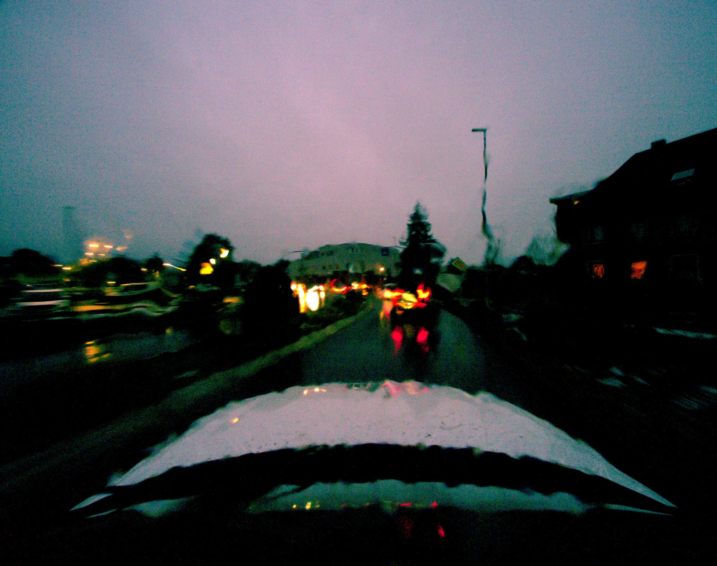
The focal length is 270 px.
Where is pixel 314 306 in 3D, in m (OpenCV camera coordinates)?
(-2.13, 1.09, 11.65)

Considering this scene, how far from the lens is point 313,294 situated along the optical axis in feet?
160

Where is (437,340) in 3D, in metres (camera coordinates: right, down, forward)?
(1.92, 1.53, 6.98)

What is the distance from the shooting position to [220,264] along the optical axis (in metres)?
45.5

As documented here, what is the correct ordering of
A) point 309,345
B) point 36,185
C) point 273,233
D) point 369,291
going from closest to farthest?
point 36,185, point 309,345, point 369,291, point 273,233

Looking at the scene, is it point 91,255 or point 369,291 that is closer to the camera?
point 91,255

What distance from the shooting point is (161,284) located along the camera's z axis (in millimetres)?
33592

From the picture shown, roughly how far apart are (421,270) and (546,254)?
710 inches

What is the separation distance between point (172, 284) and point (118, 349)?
23.5m

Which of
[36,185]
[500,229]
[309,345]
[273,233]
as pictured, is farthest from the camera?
[273,233]

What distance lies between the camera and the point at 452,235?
53.0 ft

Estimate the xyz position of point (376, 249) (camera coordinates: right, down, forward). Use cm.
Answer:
(318, -764, 6570)

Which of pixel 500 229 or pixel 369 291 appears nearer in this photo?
pixel 500 229

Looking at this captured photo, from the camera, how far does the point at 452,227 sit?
1619cm

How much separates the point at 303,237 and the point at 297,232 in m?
0.90

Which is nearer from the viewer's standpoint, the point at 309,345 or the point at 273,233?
the point at 309,345

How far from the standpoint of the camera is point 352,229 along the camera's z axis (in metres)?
29.6

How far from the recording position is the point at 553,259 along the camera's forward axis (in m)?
11.6

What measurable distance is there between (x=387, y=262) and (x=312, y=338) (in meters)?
63.4

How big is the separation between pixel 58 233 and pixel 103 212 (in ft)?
1.31

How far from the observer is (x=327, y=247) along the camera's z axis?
66198 millimetres

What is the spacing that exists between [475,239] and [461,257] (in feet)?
4.26

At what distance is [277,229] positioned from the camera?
33.9m
